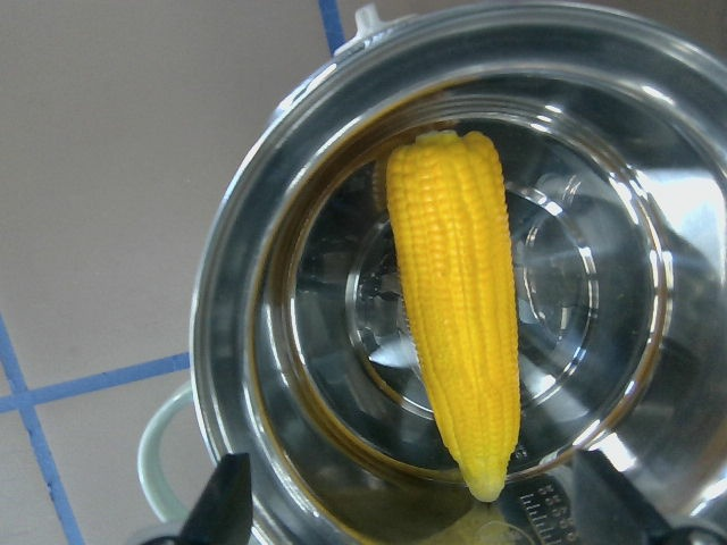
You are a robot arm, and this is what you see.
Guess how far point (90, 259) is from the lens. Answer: approx. 31.1 cm
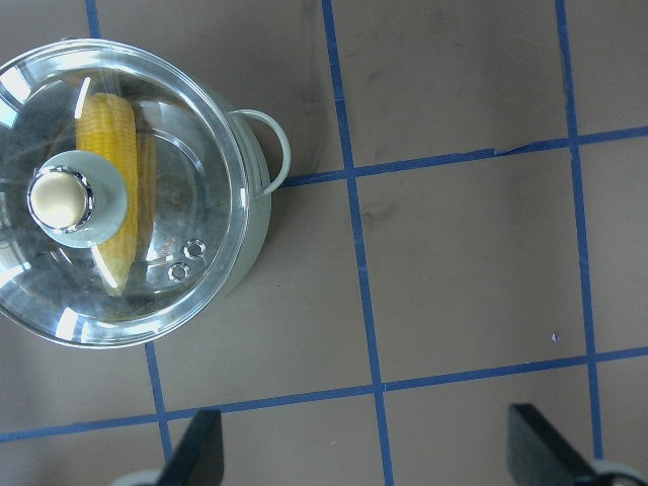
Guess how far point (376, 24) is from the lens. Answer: approx. 47.8 cm
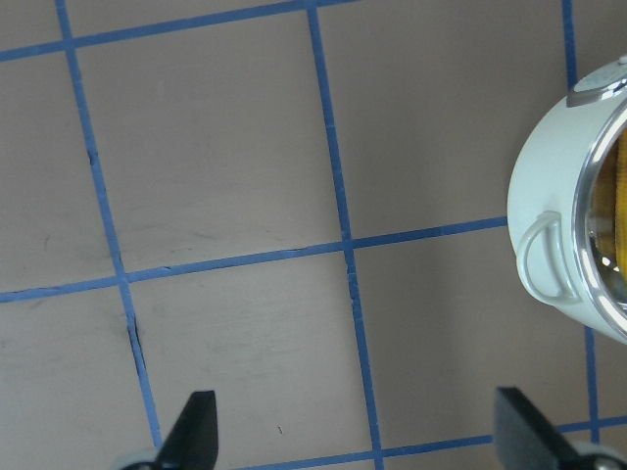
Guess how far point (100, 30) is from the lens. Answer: approx. 43.9 cm
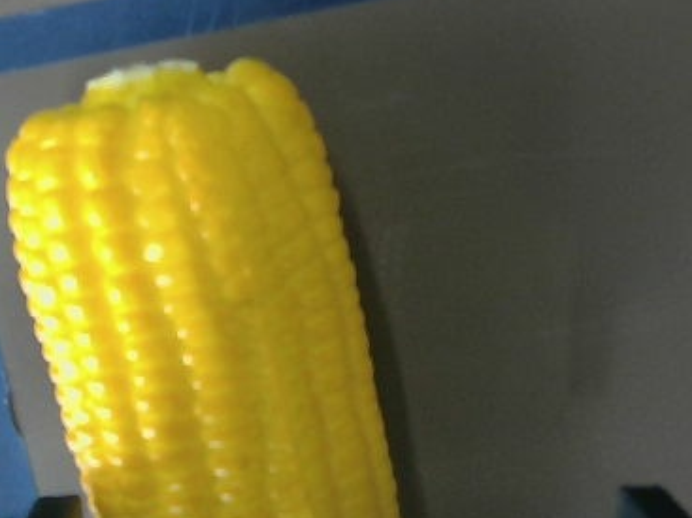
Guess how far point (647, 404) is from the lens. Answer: approx. 18.0 cm
